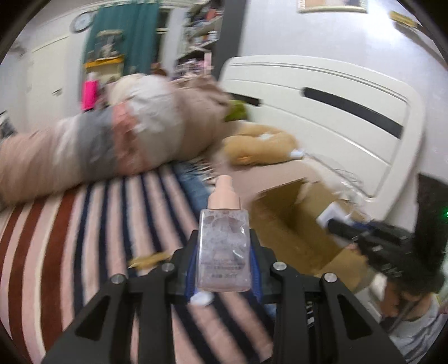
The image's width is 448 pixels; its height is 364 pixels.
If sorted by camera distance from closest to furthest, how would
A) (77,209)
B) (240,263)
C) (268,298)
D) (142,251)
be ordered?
1. (268,298)
2. (240,263)
3. (142,251)
4. (77,209)

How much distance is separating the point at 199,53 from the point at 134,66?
1166 mm

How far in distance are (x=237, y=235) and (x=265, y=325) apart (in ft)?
0.869

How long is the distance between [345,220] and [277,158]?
462mm

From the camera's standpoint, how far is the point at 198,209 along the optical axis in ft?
1.607

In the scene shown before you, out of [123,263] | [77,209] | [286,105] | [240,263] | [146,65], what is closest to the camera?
[240,263]

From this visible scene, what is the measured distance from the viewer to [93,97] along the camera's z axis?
162.8 cm

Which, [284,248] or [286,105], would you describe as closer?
[284,248]

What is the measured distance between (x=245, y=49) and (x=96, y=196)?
157.5cm

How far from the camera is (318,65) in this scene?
1.896 feet

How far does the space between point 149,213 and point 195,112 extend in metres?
0.388

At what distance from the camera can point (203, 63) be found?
1610mm

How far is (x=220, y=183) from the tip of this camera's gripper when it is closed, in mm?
41

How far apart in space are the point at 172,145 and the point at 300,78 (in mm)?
729

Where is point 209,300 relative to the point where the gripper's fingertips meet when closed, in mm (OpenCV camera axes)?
(-25, 170, 141)

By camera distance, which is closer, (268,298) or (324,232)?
(268,298)

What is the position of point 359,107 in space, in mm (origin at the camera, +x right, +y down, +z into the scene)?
(557, -338, 476)

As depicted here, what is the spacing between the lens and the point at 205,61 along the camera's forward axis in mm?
1463

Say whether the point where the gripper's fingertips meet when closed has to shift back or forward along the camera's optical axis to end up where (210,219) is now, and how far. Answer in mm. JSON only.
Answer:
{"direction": "back", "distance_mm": 18}

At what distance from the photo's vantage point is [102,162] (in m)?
0.474

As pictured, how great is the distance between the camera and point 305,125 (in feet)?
2.391

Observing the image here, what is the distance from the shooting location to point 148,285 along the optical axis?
6.3 centimetres

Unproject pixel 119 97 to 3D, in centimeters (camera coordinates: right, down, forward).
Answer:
(-110.2, -97.8, 138.1)

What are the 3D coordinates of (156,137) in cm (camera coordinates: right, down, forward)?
(-22.7, -17.6, 52.9)

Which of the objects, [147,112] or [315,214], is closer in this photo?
[315,214]

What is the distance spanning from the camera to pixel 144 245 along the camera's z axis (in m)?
0.352

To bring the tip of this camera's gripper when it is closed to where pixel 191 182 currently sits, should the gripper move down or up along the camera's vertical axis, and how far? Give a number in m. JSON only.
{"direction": "up", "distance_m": 0.058}
